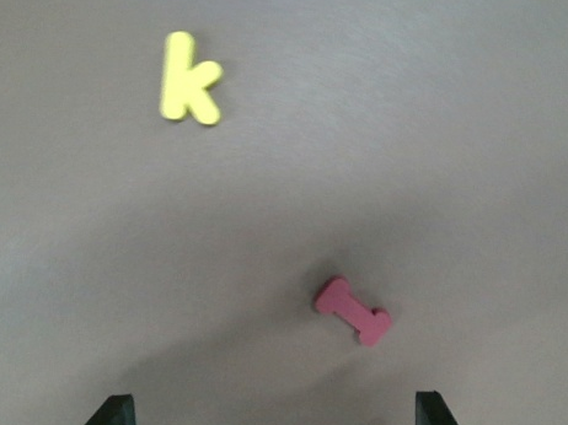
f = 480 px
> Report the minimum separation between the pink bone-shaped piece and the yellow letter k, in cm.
7.9
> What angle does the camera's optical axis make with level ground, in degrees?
83
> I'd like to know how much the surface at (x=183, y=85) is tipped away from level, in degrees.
4
